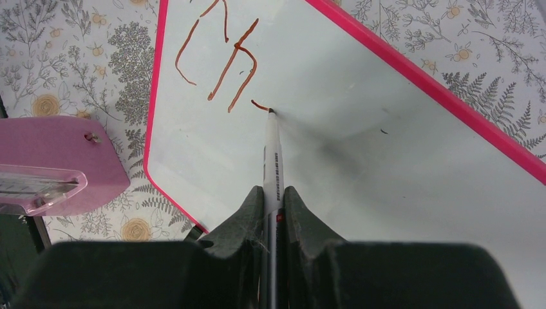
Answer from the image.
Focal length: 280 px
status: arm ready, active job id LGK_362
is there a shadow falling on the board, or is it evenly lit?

there's a soft shadow on it

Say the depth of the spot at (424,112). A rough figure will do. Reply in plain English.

The spot at (424,112) sits about 5 inches away.

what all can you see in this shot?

a black gripper holding a white marker, a whiteboard with a pink edge and some writing, a pink object on the left, and a floral-patterned surface.

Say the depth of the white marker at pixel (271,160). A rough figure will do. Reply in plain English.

Close to 6 inches.

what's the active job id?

LGK_362

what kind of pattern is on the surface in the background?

flowers, ferns and leafy sprigs

